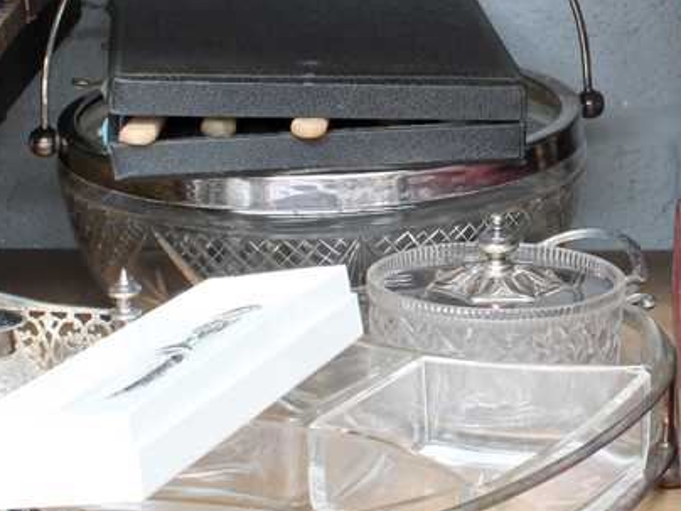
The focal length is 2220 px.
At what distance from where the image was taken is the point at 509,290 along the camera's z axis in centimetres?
103

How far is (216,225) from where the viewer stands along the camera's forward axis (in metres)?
1.11

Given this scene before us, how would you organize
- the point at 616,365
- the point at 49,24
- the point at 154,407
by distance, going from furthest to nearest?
the point at 49,24 → the point at 616,365 → the point at 154,407

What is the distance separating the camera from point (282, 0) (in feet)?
4.00

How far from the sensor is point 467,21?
3.93 ft

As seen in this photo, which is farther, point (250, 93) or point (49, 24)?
point (49, 24)

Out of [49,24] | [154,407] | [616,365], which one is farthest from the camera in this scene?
[49,24]

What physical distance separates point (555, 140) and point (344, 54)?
0.13 m

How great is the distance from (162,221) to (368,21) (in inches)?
6.1

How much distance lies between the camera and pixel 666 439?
40.1 inches

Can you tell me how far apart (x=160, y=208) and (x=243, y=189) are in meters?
0.05

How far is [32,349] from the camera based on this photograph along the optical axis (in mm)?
1105

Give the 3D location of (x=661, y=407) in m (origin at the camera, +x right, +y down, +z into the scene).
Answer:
(0.15, 0.07, 1.00)

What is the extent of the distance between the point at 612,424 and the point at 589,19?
0.48 metres

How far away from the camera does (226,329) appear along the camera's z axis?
2.97 feet

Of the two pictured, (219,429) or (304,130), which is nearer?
(219,429)

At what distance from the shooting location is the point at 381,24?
46.1 inches

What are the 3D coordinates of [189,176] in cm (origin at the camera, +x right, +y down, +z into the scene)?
(-7, -4, 107)

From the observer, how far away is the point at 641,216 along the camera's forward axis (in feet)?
4.61

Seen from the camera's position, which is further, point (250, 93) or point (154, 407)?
point (250, 93)

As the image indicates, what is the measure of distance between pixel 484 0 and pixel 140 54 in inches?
13.8

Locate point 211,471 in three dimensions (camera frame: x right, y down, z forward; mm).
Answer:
(-54, 92, 956)

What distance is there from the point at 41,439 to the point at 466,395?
9.7 inches
